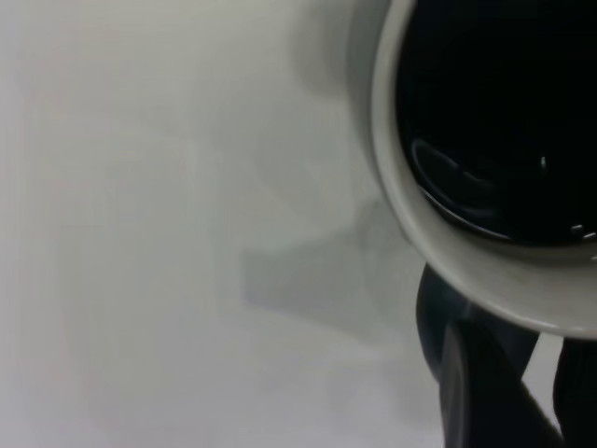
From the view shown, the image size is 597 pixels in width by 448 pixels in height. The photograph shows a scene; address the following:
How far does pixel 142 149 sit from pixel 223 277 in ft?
0.188

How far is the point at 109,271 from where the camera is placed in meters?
0.230

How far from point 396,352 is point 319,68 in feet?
0.369

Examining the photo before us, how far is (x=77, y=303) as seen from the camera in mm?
238

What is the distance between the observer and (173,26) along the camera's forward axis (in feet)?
0.629

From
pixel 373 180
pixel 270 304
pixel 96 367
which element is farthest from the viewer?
pixel 96 367

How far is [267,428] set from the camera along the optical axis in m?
0.248

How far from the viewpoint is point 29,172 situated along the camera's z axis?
219 millimetres

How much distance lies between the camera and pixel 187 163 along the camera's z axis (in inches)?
8.22

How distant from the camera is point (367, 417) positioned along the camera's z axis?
239mm

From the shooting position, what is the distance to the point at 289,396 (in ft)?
0.790

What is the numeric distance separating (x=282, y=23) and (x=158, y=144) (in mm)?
62

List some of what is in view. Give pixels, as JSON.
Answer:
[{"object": "nearly black coffee", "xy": [494, 121]}]

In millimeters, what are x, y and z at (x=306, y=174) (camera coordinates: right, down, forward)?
(1, -20, 204)

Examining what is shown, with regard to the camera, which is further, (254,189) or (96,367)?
(96,367)

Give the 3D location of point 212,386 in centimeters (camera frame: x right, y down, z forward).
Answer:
(-3.9, 6.6, 24.4)

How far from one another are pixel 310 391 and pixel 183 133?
4.58 inches

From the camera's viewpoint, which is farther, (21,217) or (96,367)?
(96,367)
